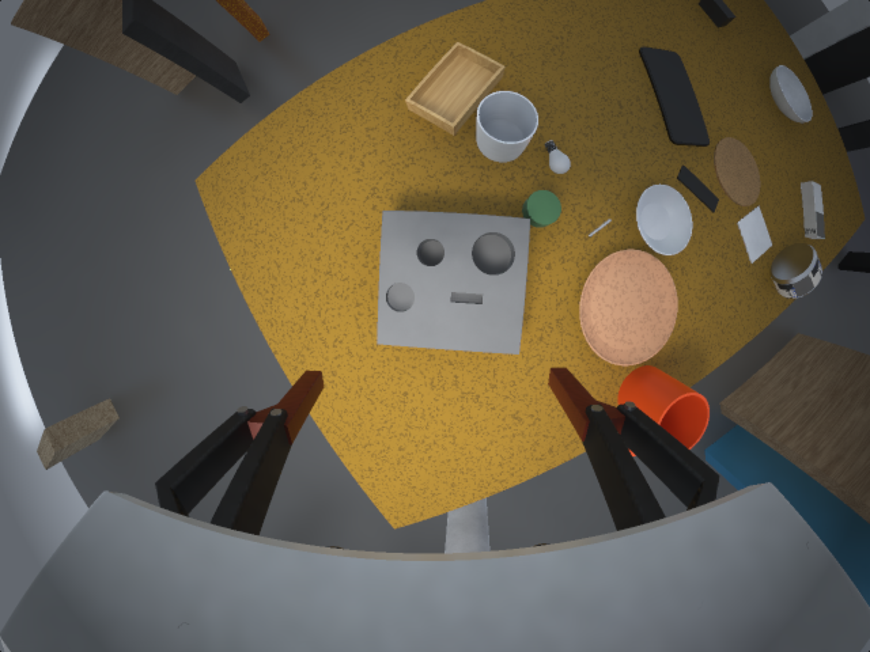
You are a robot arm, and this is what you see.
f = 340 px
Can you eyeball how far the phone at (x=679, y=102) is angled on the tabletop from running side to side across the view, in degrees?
Approximately 80°
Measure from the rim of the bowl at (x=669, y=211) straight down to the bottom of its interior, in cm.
Approximately 2.2 centimetres
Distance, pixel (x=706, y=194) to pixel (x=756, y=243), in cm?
Approximately 11.8 centimetres
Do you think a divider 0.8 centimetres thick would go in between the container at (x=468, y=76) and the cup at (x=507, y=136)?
Yes
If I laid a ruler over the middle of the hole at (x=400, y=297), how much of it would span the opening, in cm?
Approximately 2.8 centimetres
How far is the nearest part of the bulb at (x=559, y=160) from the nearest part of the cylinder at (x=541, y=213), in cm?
Approximately 2.8 centimetres
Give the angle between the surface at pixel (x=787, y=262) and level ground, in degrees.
Approximately 90°
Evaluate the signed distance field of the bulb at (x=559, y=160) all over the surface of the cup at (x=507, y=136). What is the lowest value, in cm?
Approximately 1.9 centimetres
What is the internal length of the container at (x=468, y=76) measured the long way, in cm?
Approximately 9.2 centimetres
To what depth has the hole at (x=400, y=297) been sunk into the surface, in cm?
Approximately 0.8 centimetres
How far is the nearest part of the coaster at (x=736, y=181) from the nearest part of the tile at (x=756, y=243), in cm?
Approximately 0.9 centimetres
